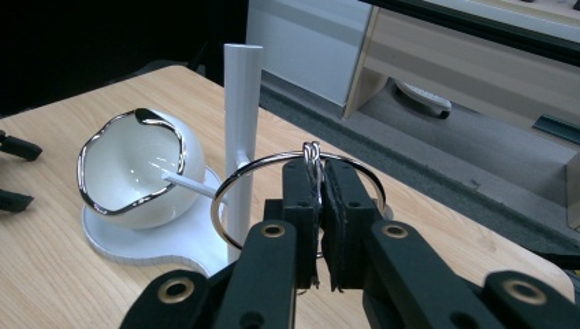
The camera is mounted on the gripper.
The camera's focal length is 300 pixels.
Q1. Looking at this photo, what's the depth of the spot at x=345, y=76? A rough figure will do.
A1. ~5 ft

Q2. Looking at this photo, what's the depth of the spot at x=391, y=129? A rough figure will do.
A2. ~5 ft

Q3. Looking at this photo, what's the depth of the spot at x=454, y=114? A rough figure will do.
A3. ~6 ft

Q4. Looking at this photo, what's the depth of the spot at x=298, y=100? A rough figure will do.
A4. ~6 ft

Q5. Looking at this photo, what's the depth of the spot at x=380, y=135? A rough figure will do.
A5. ~5 ft

Q6. Looking at this photo, what's the depth of the spot at x=320, y=111? A rough figure will do.
A6. ~6 ft

Q7. What's the distance between the spot at x=298, y=100 and the spot at x=237, y=220? A rough figure will do.
A7. ~5 ft

Q8. Is the spot at x=237, y=220 out past 2 ft from the camera?
A8. no

